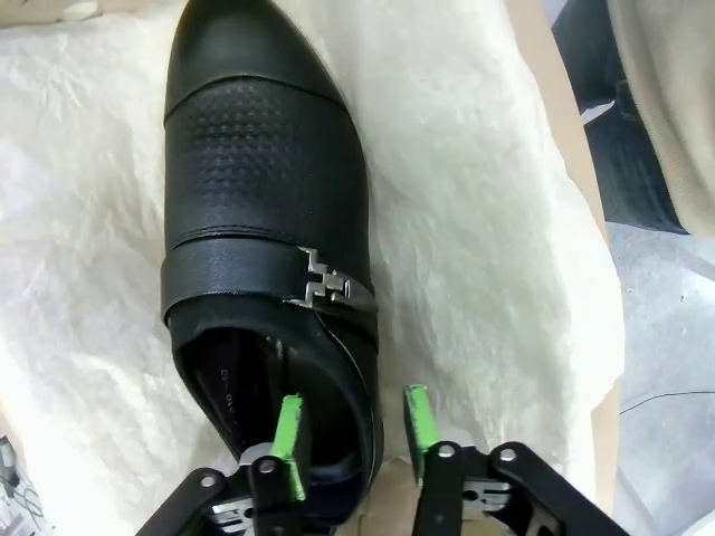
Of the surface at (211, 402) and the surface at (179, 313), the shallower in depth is the surface at (179, 313).
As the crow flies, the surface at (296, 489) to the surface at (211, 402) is 62 mm.
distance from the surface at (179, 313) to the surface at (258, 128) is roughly 71 mm
